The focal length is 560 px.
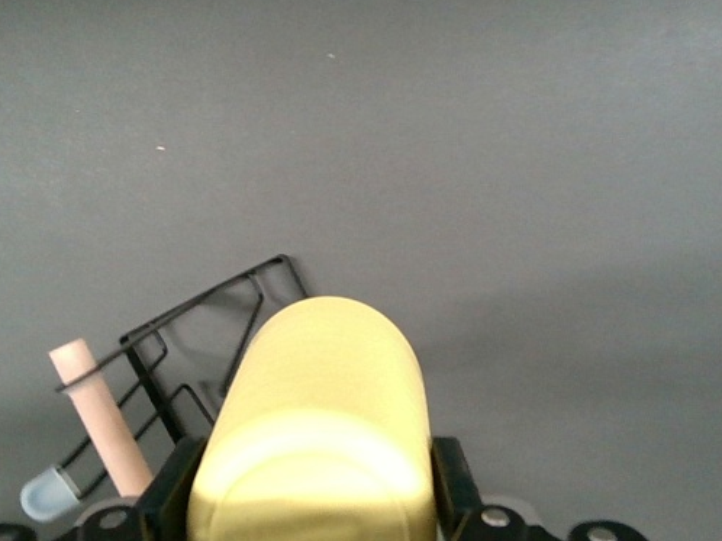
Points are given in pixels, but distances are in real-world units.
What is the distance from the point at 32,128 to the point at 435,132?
0.271 m

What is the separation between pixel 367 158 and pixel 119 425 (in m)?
0.227

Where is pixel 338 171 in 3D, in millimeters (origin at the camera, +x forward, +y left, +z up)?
(375, 15, 66)

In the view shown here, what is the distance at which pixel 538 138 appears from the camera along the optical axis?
37.3cm

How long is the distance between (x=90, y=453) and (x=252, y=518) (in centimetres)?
33.4

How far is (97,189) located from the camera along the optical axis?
37.6 cm

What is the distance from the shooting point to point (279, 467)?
12.9cm

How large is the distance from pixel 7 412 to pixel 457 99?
15.21 inches

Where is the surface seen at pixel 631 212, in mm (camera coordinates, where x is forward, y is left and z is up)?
(380, -181, 39)

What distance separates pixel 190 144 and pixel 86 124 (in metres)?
0.072

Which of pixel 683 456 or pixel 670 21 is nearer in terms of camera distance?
pixel 670 21

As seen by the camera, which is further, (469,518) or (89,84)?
(89,84)

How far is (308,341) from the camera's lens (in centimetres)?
17.4

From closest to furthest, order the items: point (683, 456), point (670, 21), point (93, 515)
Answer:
1. point (93, 515)
2. point (670, 21)
3. point (683, 456)

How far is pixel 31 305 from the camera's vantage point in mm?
386

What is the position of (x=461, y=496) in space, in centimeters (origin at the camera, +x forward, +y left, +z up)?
(12.5, -2.2, -5.0)

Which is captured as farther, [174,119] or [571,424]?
[571,424]

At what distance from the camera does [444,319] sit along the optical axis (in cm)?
38.9

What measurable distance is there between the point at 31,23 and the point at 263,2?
155 millimetres

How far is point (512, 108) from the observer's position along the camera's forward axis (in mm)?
370

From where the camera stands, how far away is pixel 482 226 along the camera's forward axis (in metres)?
0.381

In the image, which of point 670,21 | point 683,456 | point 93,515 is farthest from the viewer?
point 683,456

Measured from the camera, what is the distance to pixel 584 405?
397mm
